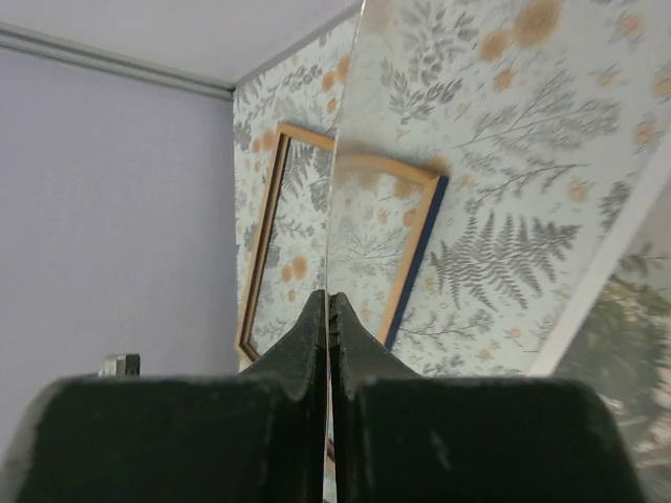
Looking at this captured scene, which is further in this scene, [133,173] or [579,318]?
[133,173]

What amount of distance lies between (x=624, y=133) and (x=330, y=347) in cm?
34.6

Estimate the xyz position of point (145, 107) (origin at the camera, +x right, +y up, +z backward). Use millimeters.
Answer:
(-355, 275, -769)

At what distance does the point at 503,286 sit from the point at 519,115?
164mm

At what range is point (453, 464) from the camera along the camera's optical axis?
0.099ft

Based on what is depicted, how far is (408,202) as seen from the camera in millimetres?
491

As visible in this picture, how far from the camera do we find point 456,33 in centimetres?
43.6

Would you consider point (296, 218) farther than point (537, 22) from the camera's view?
Yes

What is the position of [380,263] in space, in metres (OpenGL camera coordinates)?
(0.059, -0.013, -0.528)

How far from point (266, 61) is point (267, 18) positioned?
0.133 m

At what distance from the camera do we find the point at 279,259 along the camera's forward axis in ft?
2.320

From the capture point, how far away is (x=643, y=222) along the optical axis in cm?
31.4

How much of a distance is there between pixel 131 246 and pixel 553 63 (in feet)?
2.329

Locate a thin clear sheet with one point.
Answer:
[342,189]

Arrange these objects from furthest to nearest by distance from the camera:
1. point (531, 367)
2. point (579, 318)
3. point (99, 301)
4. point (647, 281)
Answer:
point (99, 301) → point (531, 367) → point (579, 318) → point (647, 281)

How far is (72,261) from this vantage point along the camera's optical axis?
0.697 metres

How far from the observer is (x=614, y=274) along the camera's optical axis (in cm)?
33.0

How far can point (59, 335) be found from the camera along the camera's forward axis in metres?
0.685
